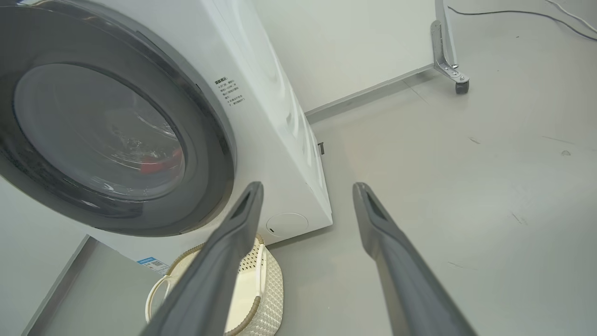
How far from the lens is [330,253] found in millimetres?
563

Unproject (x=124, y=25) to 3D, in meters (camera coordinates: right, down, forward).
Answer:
(-0.207, -0.170, 0.270)

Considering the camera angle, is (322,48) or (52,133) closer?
(52,133)

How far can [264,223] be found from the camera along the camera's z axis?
1.825 feet

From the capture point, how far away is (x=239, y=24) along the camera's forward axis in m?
0.389

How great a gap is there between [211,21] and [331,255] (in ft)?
1.711

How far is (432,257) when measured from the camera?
469mm

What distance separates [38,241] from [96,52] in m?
1.073

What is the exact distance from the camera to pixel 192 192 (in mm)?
439

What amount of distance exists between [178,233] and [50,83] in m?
0.349

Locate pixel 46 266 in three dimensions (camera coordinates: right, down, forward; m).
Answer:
(-1.004, 0.405, 0.870)

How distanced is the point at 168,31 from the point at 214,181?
23.3 centimetres

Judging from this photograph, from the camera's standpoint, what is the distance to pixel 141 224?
0.483m

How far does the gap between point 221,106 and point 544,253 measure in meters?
0.622

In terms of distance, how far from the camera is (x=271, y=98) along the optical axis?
0.428 m

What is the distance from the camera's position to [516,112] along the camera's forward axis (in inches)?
25.31

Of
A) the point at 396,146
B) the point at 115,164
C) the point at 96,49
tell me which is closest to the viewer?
the point at 96,49

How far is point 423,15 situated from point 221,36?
773 millimetres

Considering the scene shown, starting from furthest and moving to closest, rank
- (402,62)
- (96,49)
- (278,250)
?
1. (402,62)
2. (278,250)
3. (96,49)

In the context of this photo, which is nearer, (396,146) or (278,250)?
(278,250)

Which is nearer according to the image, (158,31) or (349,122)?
(158,31)

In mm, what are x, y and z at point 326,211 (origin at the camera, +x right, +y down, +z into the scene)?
(72, 110, 554)

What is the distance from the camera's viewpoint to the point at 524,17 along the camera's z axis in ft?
3.215
